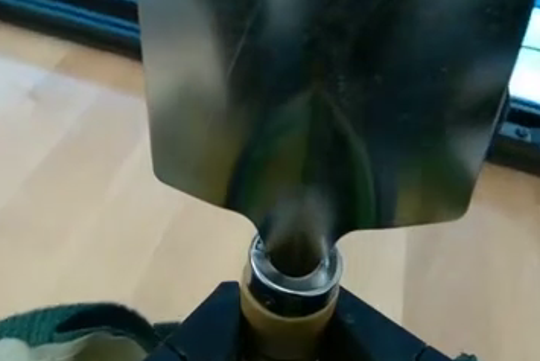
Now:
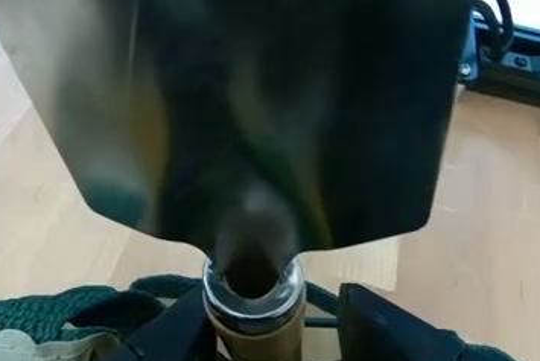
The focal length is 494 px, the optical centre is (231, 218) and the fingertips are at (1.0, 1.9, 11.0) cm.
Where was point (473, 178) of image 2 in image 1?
[476, 244]
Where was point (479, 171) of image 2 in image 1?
[482, 237]
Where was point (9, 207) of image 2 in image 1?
[24, 251]
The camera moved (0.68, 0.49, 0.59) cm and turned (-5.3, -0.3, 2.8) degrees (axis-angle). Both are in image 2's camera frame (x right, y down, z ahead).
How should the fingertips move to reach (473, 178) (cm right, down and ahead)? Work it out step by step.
Match in image 1: (476, 244)
Lens distortion: small
Corrected for the turn = (476, 244) rotated by (5.3, 0.3, -2.8) degrees = (479, 186)
Shift in y = 186 − 178 = 8 px, too small to triangulate
Depth ≈ 31.1 cm
Right of the camera ≈ 15.4 cm
Down from the camera ≈ -2.5 cm
Offset = (right, down, depth) − fingertips = (15.4, -2.5, 31.1) − (1.0, 1.9, 11.0) = (14.4, -4.4, 20.1) cm
Is that point where the fingertips would close? no
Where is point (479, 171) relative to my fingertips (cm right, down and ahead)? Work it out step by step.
Match in image 1: (482, 237)
Lens distortion: small
Corrected for the turn = (482, 237) rotated by (5.3, 0.3, -2.8) degrees = (485, 179)
Shift in y = 179 − 171 = 8 px, too small to triangulate
Depth ≈ 31.6 cm
Right of the camera = (x − centre x) × depth / focal length = (479 − 231) × 31.6 / 494 = 15.9 cm
Down from the camera = (y − centre y) × depth / focal length = (171 − 218) × 31.6 / 494 = -3.0 cm
Offset = (right, down, depth) − fingertips = (15.9, -3.0, 31.6) − (1.0, 1.9, 11.0) = (14.9, -4.9, 20.6) cm
Is that point where the fingertips would close? no
